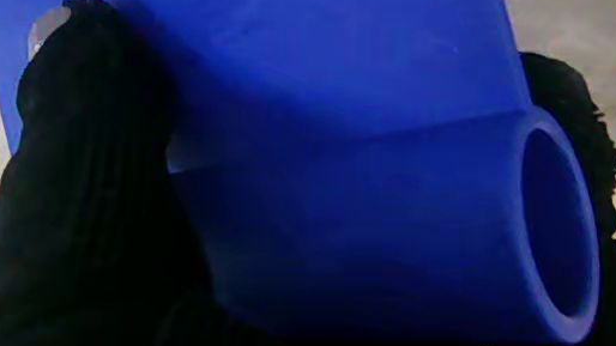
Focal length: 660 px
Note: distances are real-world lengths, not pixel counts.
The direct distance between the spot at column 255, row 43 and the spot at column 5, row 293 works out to 0.05 m.
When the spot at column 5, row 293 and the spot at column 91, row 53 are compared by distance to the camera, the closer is the spot at column 5, row 293.
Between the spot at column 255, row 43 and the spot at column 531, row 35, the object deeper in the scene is the spot at column 531, row 35.
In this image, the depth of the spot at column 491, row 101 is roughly 0.08 m.
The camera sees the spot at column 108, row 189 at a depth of 0.08 m.
